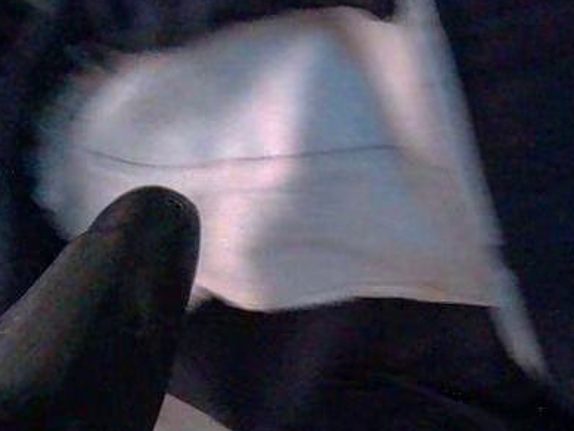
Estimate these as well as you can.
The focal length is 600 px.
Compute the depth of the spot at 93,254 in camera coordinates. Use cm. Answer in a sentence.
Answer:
In this image, the depth of the spot at 93,254 is roughly 7.6 centimeters.
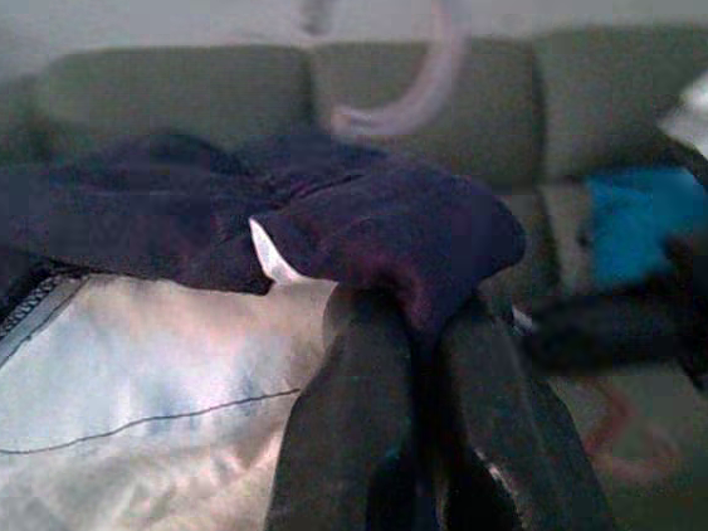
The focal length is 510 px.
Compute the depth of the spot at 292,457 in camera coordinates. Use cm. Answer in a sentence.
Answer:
In this image, the depth of the spot at 292,457 is roughly 5.9 centimeters.
